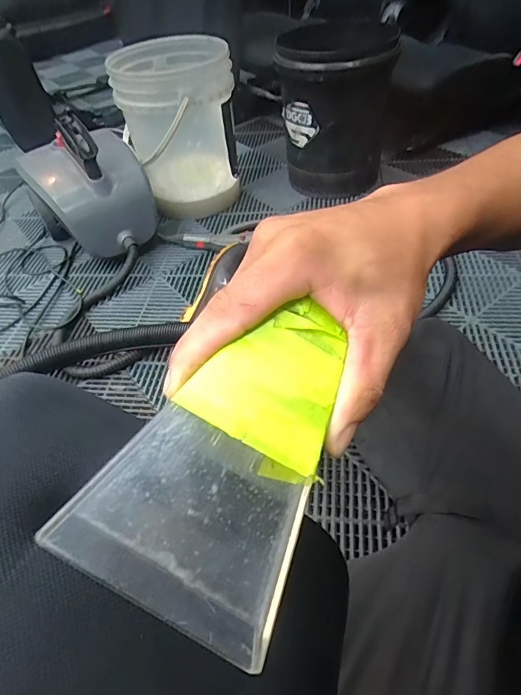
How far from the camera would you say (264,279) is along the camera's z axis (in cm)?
18.3

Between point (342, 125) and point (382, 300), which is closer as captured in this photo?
point (382, 300)

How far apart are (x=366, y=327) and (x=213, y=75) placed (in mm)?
981

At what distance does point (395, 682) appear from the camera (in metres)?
0.351

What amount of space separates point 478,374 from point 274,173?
93.7cm

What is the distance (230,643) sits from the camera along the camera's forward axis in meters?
0.154

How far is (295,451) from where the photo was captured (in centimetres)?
17.9

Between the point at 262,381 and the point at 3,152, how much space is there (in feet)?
5.864

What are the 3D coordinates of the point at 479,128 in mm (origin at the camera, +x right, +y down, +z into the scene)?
(662, -662, 1312)

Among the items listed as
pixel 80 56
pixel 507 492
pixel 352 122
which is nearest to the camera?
pixel 507 492

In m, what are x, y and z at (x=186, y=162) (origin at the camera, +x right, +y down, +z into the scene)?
(-0.180, -0.448, 1.053)

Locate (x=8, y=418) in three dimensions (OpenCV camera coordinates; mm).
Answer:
(-102, 29, 176)

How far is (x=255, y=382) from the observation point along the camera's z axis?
183mm

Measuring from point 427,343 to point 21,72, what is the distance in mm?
1252

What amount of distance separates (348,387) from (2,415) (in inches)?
5.66

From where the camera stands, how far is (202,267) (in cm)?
104.3

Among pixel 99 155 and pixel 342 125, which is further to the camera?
pixel 342 125

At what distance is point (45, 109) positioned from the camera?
120.3 cm

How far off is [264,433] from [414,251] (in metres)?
0.113

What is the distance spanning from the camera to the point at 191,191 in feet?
3.674

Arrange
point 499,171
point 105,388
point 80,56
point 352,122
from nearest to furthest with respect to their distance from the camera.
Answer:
point 499,171
point 105,388
point 352,122
point 80,56

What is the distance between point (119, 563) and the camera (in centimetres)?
15.6

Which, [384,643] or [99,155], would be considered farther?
[99,155]
